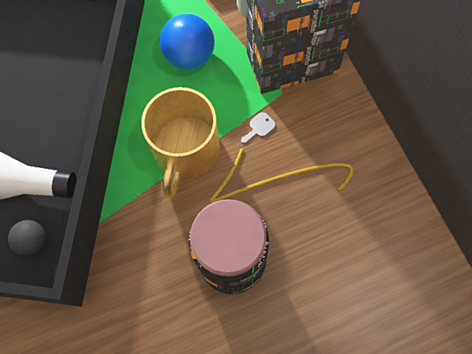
### In three-dimensional space, how far apart are the jar at pixel (229, 245) and the key at pixel (259, 126) in cm? Tell me briefly.
I get 22.1 cm.

### How much farther off is the ball at pixel (186, 41) than the jar at pixel (229, 245) in cm? Tell me briefly.
It's 15.0 cm deeper.

### Please compute the straight-line distance between the mug at pixel (181, 133) and the ball at pixel (186, 41). [cm] Tell me briefly.
Estimated: 10.9 cm.

### From the camera, how far is pixel (121, 89) in cm? Tell me briefly.
The depth is 68.5 cm.

### From this vantage point, how far off is pixel (430, 159) in cm? Tell me briefly.
Somewhere near 101.3 cm.

### Estimate how far from the lens pixel (255, 77) is. [cm] Tell me briefly.
70.5 cm or so.

### From where this photo was taken, how far away is pixel (56, 191) in cm? Tell me briefly.
Approximately 62.4 cm.

### distance from camera to the key at pixel (259, 126) in cm? Tell me briefly.
68.6 cm or so.

